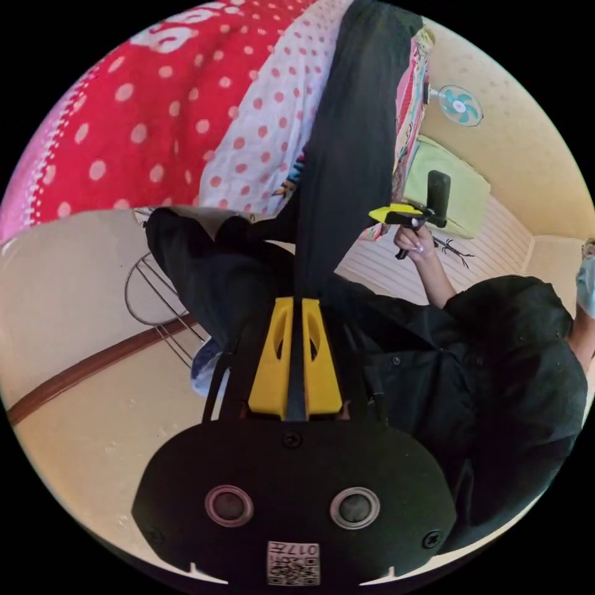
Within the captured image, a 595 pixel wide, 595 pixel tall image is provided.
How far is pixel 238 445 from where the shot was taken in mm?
43

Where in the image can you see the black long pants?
(350, 149)

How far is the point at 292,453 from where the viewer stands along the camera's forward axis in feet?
0.139

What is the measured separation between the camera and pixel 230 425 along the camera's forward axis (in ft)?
0.159

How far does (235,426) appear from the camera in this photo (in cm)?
4.8

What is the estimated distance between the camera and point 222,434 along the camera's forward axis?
0.149ft

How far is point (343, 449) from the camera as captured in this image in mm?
43

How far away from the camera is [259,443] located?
0.044 metres

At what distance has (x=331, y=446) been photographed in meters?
0.044

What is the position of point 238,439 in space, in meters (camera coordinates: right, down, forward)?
(-0.020, 0.044, 0.045)
